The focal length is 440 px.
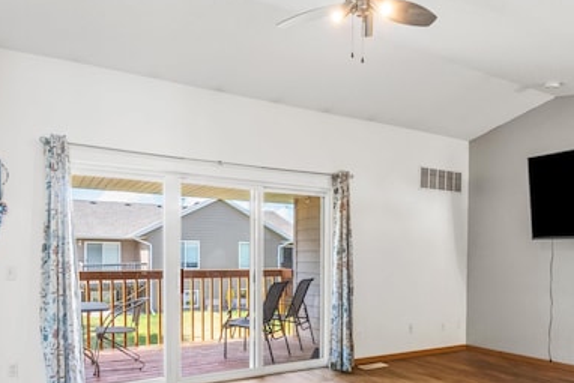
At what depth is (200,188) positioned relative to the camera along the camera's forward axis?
4.42 m

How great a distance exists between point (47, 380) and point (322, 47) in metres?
3.54

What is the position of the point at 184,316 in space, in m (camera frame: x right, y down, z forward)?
(-1.07, 1.30, 4.49)

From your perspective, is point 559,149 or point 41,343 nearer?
point 41,343

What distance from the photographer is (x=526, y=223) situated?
5.45m

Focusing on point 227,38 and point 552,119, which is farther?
point 552,119

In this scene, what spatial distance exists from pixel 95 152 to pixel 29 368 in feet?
6.04

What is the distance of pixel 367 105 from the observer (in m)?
5.02

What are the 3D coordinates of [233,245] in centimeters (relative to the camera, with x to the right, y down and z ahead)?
(-57, 58, 463)

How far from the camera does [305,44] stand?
12.6 feet

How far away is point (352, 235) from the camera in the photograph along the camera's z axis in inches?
198

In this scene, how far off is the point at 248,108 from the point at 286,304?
2.19 m

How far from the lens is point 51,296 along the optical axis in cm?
341

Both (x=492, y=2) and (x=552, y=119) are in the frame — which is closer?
(x=492, y=2)

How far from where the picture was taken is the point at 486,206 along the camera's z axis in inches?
234

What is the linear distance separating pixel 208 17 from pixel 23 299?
8.59ft

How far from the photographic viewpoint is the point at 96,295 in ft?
15.0

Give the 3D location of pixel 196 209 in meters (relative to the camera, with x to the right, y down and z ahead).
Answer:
(-0.91, 0.19, 4.39)

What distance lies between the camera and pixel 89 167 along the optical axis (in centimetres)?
384

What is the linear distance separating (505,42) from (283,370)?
367 centimetres

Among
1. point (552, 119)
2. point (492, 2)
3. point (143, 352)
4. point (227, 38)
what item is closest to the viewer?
point (492, 2)

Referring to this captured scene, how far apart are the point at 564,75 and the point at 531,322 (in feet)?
9.21

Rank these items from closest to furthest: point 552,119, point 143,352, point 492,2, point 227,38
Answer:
point 492,2 < point 227,38 < point 143,352 < point 552,119
